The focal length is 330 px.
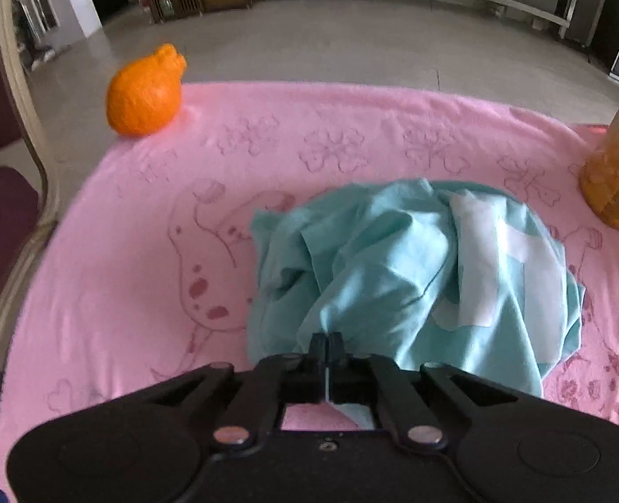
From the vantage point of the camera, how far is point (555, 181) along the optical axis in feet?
0.871

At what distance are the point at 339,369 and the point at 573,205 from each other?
0.995ft

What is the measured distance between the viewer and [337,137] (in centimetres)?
31.3

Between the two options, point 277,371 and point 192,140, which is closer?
point 277,371

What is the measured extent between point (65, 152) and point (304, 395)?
1529mm

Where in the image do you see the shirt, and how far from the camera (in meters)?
(412, 276), 0.143 meters

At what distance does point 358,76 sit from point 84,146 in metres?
1.111

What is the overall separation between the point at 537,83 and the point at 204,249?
1.500 m

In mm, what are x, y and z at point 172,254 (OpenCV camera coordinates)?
(-115, 2, 262)

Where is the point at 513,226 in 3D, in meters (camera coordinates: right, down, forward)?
(0.125, -0.016, 0.176)

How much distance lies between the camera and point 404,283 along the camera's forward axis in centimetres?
14.3

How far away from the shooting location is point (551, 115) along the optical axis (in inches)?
36.28

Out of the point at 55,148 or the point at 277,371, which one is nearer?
the point at 277,371

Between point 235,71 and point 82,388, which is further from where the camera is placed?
point 235,71

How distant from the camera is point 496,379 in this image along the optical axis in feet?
0.435

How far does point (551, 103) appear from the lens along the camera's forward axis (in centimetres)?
96.2

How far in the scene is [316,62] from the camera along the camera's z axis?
114.3cm

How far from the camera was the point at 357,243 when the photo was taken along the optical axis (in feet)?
0.540
